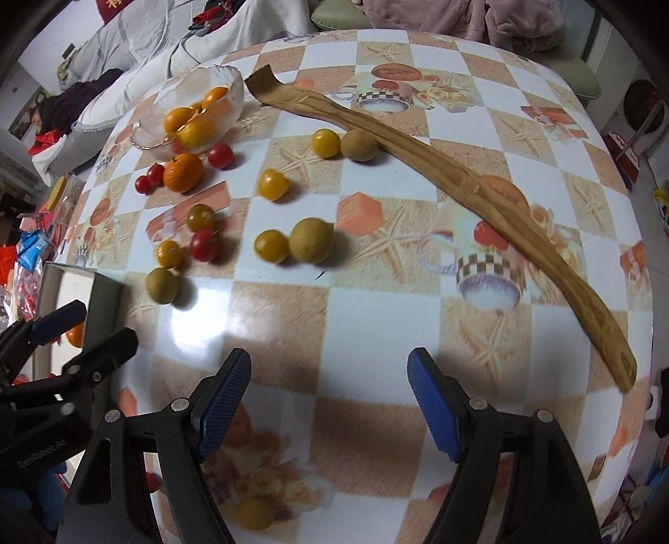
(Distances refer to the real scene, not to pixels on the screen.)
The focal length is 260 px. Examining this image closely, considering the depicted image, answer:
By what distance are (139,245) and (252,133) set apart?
14.7cm

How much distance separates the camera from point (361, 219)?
0.159 meters

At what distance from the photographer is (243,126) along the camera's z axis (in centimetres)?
20.5

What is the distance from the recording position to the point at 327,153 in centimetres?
16.8

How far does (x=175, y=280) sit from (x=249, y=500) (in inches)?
6.52

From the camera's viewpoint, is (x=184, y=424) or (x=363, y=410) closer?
(x=184, y=424)

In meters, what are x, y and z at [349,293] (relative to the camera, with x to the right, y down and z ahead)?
(0.012, 0.005, 0.149)

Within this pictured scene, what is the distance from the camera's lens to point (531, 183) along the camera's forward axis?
0.474 ft

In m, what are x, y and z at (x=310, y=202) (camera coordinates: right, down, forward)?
(-0.012, -0.057, 0.168)

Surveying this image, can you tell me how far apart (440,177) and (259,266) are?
134 millimetres

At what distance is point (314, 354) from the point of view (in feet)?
0.473

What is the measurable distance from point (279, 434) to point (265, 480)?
0.127 feet

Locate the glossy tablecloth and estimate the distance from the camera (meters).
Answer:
[268, 318], 0.154 meters

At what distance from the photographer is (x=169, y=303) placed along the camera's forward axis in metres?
0.170

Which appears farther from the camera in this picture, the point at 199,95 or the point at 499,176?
the point at 199,95

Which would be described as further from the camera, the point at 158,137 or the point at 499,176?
the point at 158,137

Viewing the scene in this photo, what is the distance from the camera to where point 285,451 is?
0.132m

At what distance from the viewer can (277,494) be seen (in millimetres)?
125
